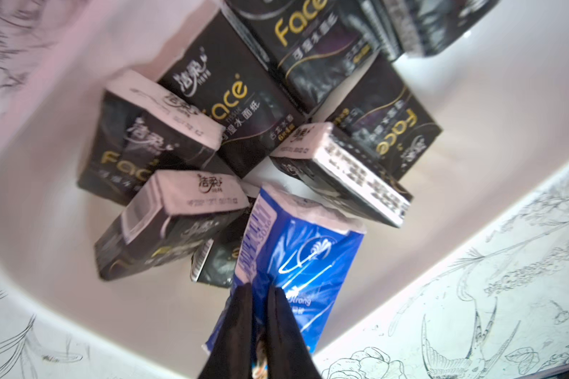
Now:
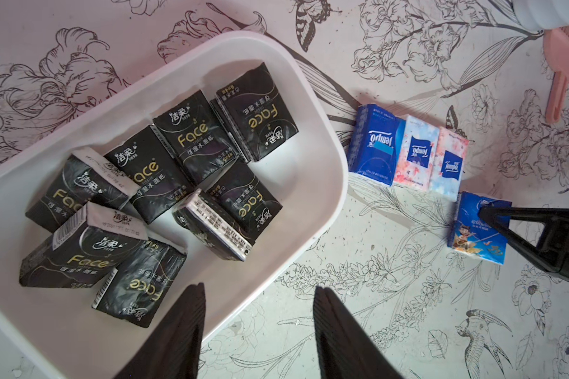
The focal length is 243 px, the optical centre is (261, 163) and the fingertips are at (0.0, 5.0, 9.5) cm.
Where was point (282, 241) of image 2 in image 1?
[455, 191]
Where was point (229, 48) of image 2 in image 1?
out of view
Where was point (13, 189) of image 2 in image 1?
[36, 156]
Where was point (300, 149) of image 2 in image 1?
[490, 23]
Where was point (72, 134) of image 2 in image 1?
[90, 49]
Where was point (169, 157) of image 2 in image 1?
[260, 68]
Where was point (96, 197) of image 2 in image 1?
[165, 158]
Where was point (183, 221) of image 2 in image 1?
[291, 170]
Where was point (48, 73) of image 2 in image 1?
out of view
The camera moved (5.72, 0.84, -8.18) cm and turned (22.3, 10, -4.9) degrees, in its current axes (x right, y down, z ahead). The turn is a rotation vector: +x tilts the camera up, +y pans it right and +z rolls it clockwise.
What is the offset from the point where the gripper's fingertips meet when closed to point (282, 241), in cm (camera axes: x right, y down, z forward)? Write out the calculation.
Same point in image 1: (455, 191)
Lens distortion: small
Corrected for the turn = (455, 191) rotated by (-22.3, -10, 4.9) degrees = (407, 303)
Disparity in x = 407 − 282 = 125 px
Pixels from centre = 407 − 261 = 146 px
Depth = (focal length × move right − pixels from centre × move ahead) / disparity = (243 × 5.72 − 146 × (-8.18)) / 125 = (1389.96 − (-1194.28)) / 125 = 2584.24 / 125 = 20.7 cm
Right of the camera ≈ 1.8 cm
Down from the camera ≈ 6.2 cm
Offset = (right, down, depth) − fingertips = (1.8, 6.2, 20.7) − (0.0, 5.0, 9.5) = (1.8, 1.2, 11.2) cm
Between the fingers? no
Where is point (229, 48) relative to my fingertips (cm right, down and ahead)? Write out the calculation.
Same point in image 1: out of view, so can't triangulate
Depth ≈ 18.1 cm
Right of the camera ≈ -2.3 cm
Down from the camera ≈ -8.1 cm
Offset = (right, down, depth) − fingertips = (-2.3, -8.1, 18.1) − (0.0, 5.0, 9.5) = (-2.3, -13.1, 8.6) cm
Between the fingers? no
